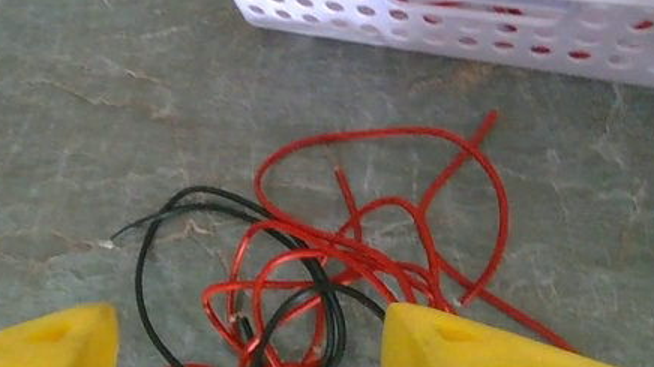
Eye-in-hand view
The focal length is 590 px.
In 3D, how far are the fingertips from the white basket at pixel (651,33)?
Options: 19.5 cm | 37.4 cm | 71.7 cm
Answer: 19.5 cm
